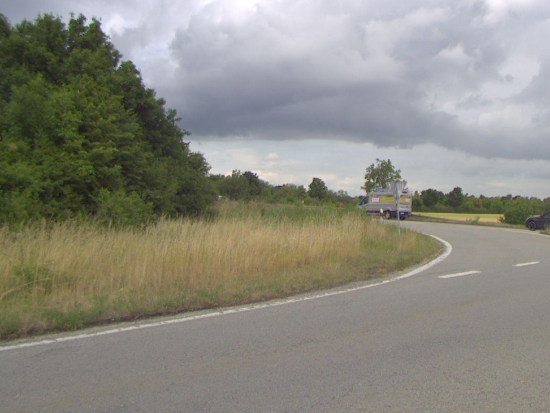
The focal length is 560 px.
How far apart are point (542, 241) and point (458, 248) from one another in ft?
14.8

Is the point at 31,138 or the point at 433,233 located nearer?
the point at 31,138

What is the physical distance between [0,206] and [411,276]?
13440 millimetres

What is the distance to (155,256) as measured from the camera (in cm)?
1207

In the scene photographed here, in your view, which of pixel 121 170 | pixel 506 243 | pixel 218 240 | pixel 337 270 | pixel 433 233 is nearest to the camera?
pixel 337 270

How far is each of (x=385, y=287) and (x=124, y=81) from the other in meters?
21.1

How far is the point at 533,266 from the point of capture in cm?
1242

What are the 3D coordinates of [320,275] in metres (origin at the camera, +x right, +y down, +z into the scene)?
(0.89, 1.29, 10.80)

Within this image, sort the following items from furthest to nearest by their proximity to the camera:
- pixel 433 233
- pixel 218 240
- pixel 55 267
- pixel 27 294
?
pixel 433 233, pixel 218 240, pixel 55 267, pixel 27 294

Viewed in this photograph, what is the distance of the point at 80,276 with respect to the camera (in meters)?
9.62

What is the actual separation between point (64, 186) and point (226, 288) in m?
13.4

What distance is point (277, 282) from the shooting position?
9700 millimetres

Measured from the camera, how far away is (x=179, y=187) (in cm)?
2918

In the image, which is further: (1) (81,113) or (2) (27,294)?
(1) (81,113)

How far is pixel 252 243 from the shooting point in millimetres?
14499

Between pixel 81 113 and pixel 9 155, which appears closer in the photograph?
pixel 9 155

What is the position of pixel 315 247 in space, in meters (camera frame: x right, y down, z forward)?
(1.08, 1.06, 14.88)

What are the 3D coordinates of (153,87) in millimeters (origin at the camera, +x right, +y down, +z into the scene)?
(-7182, -6721, 33127)

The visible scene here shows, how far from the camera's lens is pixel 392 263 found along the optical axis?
12.8 metres

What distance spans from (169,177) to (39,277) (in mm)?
17521

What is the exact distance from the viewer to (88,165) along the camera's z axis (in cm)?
2159

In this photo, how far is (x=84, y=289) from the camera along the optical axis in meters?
9.12

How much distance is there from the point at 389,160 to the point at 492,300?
188 ft
